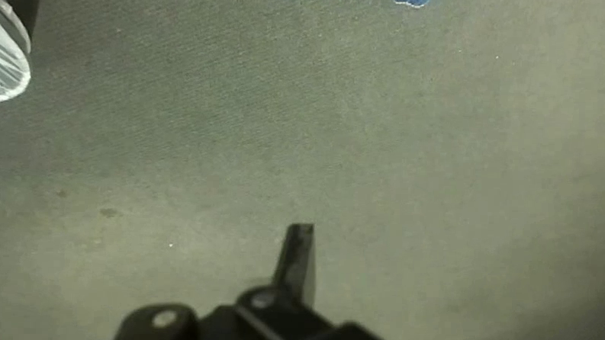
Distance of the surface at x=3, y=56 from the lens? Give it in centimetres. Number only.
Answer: 99.9
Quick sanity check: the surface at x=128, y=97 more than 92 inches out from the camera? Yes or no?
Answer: No.
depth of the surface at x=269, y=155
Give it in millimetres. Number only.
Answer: 1872
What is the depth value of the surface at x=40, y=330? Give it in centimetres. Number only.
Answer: 241.3
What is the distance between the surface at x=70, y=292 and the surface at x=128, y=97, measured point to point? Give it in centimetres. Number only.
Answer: 98.8
